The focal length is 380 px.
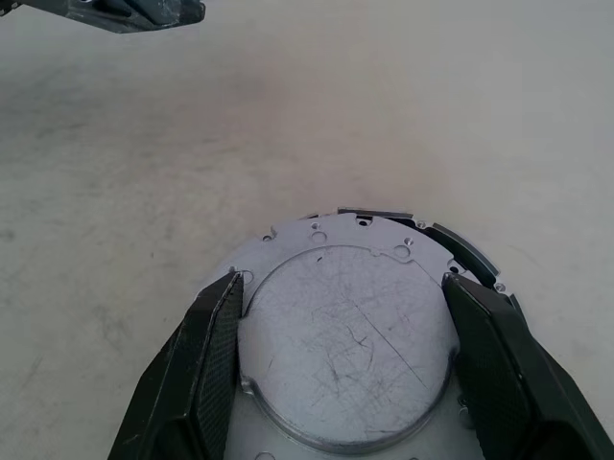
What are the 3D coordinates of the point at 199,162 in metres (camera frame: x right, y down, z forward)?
(-0.050, -0.033, 0.185)

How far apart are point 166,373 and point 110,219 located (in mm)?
119

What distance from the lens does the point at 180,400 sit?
63 millimetres

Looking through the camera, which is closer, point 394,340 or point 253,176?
point 394,340

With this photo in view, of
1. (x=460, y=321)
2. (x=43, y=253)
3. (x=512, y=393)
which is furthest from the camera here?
(x=43, y=253)

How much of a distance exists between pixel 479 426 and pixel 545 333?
6.1 centimetres

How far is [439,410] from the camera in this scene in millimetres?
85

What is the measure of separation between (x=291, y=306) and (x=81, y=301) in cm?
9.0

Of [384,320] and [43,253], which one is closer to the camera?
[384,320]

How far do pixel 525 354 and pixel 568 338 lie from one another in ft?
0.227

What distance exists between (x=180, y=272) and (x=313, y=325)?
0.072 meters

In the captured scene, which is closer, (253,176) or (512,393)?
(512,393)

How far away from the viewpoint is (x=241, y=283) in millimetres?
105

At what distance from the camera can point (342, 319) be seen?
9.6cm

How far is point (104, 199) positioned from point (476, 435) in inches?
6.67

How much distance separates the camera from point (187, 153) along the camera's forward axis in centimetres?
19.0

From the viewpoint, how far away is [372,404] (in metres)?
0.083

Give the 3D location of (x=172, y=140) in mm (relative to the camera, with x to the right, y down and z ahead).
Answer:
(-68, -47, 197)

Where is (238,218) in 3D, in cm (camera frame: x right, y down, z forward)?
(-2.7, -0.5, 16.1)

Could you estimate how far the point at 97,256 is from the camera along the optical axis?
15.4cm

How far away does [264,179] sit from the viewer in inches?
6.87

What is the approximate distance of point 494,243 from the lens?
0.145 metres

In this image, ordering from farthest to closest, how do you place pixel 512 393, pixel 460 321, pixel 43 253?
pixel 43 253, pixel 460 321, pixel 512 393
